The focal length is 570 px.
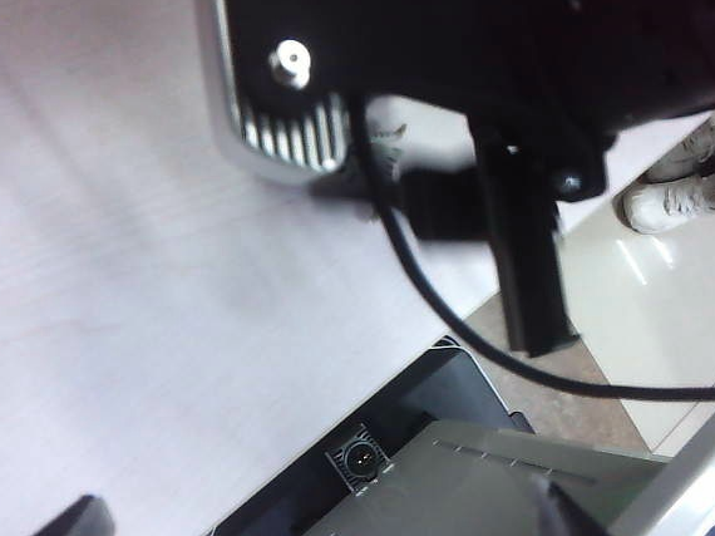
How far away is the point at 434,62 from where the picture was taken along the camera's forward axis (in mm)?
134

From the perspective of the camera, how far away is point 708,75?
0.410 feet

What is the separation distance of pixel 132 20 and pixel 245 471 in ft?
0.585

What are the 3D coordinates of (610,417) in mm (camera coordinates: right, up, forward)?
(517, -306, 1153)

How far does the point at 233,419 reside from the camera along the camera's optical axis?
0.223m

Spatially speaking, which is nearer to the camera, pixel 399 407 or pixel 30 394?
pixel 30 394

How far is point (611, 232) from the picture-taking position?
3.900 ft

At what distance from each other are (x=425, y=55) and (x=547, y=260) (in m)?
0.067

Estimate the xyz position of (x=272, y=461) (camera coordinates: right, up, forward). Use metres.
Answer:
(-0.034, -0.077, 0.226)

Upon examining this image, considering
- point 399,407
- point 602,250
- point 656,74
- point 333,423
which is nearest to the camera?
point 656,74

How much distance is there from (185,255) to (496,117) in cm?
13.1

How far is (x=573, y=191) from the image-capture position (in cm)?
16.3

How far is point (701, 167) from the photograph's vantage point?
1.148 metres

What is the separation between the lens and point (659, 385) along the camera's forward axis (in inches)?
47.30

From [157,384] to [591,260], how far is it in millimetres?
1105

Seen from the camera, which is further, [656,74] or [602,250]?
[602,250]

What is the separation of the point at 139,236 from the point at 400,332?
11.2cm

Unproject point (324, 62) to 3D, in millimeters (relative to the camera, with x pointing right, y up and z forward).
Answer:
(-8, 47, 131)

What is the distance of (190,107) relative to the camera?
0.743ft

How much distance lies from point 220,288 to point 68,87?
9.1 centimetres

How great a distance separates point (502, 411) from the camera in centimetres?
94.7

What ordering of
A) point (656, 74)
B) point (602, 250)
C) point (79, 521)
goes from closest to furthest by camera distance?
point (79, 521) → point (656, 74) → point (602, 250)

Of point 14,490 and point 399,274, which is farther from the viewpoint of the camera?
point 399,274
